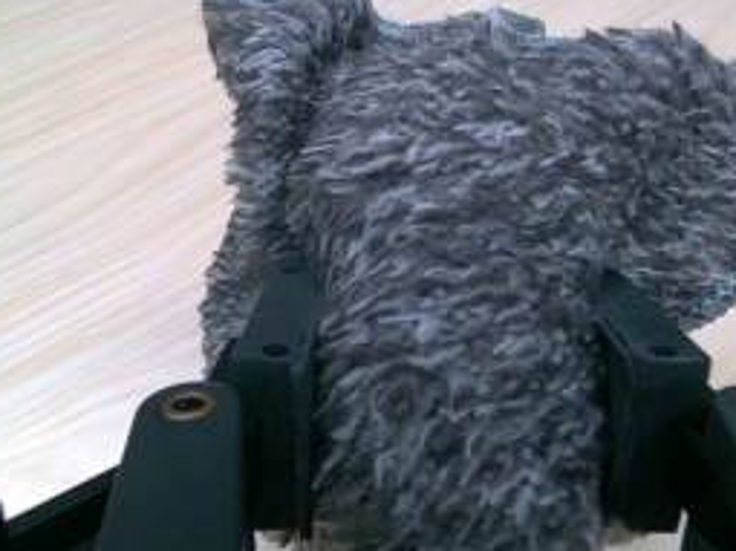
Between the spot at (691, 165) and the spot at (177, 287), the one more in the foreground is the spot at (691, 165).
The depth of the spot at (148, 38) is 12.6 in.
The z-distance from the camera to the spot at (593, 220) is 3.4 in.
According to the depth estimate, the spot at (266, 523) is 3.0 in from the camera.
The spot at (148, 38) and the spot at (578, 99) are 11.2 in apart.
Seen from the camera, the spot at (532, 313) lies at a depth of 3.1 in.
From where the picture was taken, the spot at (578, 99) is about 3.6 in away.
